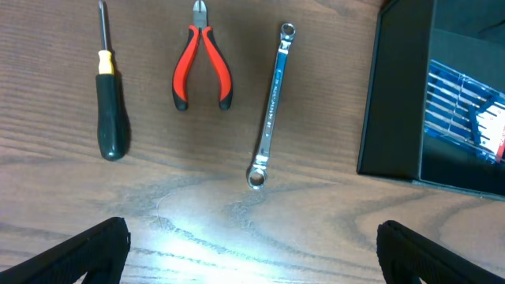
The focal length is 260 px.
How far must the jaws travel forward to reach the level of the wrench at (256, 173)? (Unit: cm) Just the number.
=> 13.8
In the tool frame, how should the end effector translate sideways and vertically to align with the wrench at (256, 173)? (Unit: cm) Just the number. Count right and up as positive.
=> (0.3, -6.3)
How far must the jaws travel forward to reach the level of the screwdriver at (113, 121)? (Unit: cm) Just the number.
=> 13.3
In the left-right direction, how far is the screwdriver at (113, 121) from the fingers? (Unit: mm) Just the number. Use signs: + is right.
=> -120
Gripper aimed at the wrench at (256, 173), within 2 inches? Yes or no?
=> no
